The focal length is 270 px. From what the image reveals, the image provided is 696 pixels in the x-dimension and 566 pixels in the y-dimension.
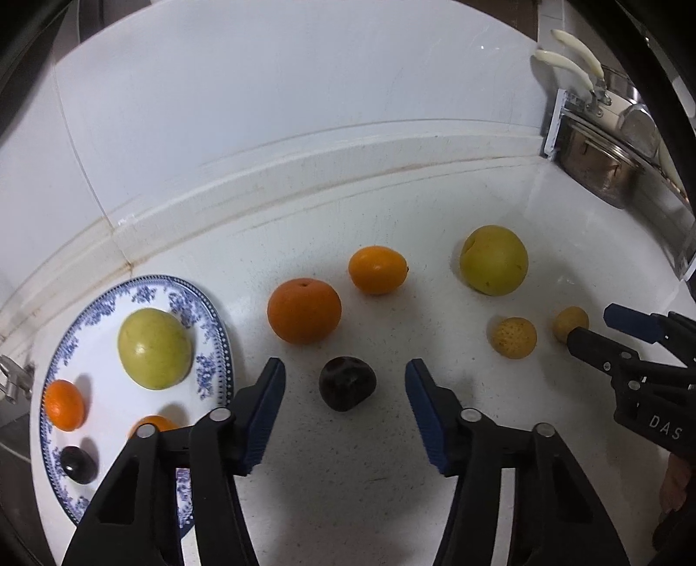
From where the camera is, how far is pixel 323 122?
0.224 metres

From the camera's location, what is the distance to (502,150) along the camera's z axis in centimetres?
33.3

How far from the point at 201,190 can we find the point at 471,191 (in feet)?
0.929

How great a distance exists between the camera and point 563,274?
0.575ft

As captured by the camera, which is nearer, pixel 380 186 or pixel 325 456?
pixel 325 456

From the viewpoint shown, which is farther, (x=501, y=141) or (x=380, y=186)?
(x=501, y=141)

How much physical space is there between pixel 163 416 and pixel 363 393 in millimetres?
115

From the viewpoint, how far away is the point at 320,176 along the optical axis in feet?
0.831

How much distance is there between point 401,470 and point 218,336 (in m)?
0.120

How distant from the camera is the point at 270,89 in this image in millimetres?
178

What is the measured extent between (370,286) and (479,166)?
0.955 ft

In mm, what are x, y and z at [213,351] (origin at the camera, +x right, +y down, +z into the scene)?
(-74, 32, 136)

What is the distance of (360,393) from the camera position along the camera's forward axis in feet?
0.376

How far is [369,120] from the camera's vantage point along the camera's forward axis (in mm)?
241

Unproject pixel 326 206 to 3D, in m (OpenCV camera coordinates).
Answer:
(-0.017, -0.084, 0.245)

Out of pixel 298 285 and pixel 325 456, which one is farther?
pixel 298 285

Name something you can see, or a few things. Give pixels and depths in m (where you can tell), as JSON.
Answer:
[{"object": "big yellow-green round fruit", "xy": [494, 260], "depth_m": 0.140}, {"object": "glossy dark plum", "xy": [77, 464]}, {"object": "smooth green-yellow apple", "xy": [155, 348], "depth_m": 0.111}, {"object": "speckled white countertop", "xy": [391, 450], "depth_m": 0.109}]

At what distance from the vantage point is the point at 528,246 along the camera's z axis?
0.200 m
